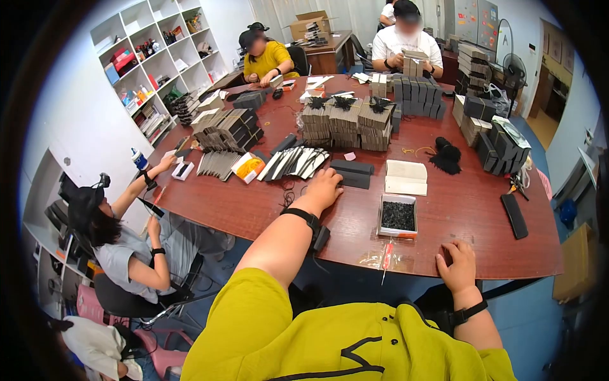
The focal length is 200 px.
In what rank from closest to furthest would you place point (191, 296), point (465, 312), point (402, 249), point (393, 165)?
1. point (465, 312)
2. point (402, 249)
3. point (393, 165)
4. point (191, 296)

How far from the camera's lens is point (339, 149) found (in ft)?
2.271

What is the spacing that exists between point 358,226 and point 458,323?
0.368 m

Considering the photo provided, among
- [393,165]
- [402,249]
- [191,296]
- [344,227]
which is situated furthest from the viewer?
[191,296]

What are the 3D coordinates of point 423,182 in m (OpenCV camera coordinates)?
(0.352, -0.027, 0.505)

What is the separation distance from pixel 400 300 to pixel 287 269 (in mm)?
919

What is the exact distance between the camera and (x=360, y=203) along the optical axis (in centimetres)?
54.2

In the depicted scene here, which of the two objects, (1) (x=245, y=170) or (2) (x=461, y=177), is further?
(1) (x=245, y=170)

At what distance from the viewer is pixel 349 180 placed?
58.8 centimetres

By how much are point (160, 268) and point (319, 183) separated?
704 mm

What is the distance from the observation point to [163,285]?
1.851 feet

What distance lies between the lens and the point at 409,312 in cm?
23.0

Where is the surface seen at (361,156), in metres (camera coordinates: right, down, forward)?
(0.196, -0.119, 0.653)

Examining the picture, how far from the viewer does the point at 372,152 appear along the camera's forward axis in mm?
655

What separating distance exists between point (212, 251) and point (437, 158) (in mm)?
1293

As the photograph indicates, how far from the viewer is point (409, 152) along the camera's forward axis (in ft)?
2.024

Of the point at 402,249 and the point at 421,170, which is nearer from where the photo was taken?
the point at 402,249

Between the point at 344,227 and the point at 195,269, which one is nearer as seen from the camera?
the point at 344,227

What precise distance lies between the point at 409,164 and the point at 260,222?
49.4 cm

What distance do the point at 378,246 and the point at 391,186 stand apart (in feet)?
0.611

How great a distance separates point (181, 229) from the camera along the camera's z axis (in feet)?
2.958

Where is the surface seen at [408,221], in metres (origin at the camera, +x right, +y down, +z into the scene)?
(0.274, 0.080, 0.463)

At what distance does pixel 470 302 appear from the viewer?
0.258 meters
